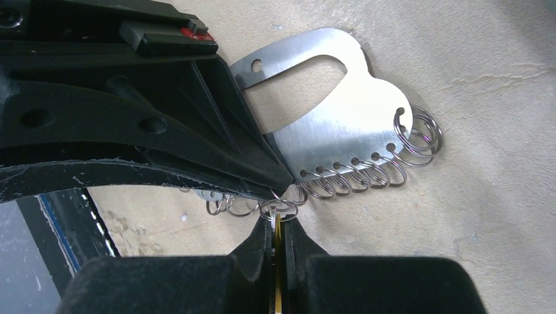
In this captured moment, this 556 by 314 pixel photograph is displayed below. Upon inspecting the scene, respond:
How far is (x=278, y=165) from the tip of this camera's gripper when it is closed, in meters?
0.025

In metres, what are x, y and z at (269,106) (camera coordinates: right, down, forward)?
(-0.009, -0.034, 0.177)

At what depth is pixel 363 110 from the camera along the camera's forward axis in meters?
0.149

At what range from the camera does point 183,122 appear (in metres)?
0.126

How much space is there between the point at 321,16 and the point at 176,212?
0.570 feet

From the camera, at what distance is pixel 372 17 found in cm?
14.5

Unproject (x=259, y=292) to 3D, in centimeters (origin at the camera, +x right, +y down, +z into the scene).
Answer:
(-0.4, 2.2, 4.6)

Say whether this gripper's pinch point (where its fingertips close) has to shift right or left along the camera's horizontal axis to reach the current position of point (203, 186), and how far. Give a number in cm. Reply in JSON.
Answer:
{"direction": "left", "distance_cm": 3.6}

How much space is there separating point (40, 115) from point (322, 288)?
0.091 meters

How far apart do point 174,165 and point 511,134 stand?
0.498 feet

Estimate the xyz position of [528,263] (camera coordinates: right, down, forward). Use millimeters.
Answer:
(114, 48, 132)

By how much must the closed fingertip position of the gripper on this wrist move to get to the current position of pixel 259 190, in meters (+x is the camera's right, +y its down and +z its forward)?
(-0.010, -0.011, 0.002)

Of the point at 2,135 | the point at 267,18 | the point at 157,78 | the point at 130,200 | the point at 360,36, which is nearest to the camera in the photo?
the point at 2,135

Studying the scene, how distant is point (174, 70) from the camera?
12.6cm

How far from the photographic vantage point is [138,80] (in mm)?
113

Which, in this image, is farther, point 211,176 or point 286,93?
point 286,93

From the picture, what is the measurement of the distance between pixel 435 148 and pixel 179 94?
128mm

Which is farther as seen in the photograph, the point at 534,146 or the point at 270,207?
the point at 270,207

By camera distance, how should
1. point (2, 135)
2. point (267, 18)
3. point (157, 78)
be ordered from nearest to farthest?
1. point (2, 135)
2. point (157, 78)
3. point (267, 18)

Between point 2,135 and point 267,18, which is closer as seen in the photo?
point 2,135

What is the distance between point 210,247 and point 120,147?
12.5 centimetres

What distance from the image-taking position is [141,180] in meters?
0.124

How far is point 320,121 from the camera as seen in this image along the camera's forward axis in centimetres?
16.1

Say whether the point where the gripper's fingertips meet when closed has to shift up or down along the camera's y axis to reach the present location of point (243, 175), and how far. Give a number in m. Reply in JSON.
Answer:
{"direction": "up", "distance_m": 0.019}

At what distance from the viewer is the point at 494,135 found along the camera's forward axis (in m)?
0.130

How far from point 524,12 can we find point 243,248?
0.493 feet

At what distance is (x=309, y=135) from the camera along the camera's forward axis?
164 mm
